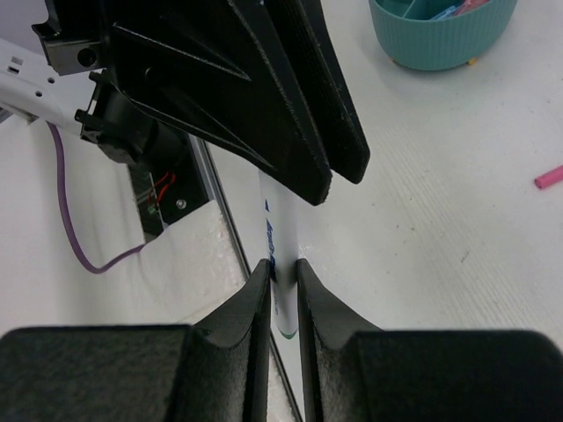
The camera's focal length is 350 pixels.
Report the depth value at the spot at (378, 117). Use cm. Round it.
Roughly 41cm from the viewpoint.
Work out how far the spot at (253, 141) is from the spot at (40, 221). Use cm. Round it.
~62cm
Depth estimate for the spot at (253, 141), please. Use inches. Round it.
Estimated at 4in.
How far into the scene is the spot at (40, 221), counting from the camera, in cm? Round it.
Depth: 57cm.
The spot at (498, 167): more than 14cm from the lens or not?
yes
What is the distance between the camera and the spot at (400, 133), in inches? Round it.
Looks like 16in.
